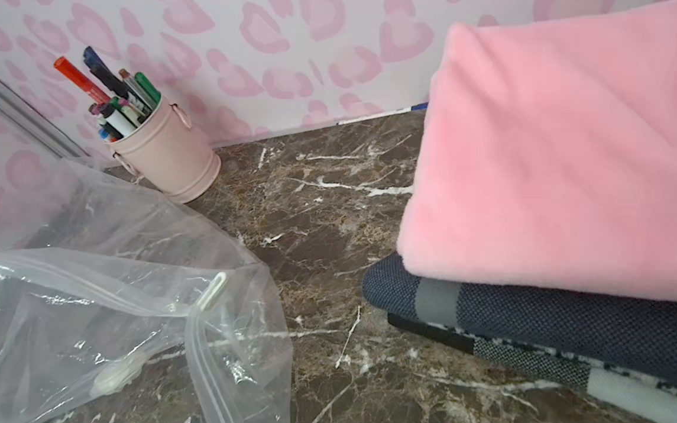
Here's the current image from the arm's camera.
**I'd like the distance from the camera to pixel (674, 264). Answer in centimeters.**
16.2 cm

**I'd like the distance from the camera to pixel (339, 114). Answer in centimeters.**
57.4 cm

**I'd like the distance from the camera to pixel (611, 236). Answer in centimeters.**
17.8 cm

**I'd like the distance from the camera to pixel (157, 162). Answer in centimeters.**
55.8 cm

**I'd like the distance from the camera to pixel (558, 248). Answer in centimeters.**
18.8 cm

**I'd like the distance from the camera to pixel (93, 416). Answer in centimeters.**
44.7 cm

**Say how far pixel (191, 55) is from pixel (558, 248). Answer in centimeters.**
55.9 cm

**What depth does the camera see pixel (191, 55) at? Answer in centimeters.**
59.8 cm

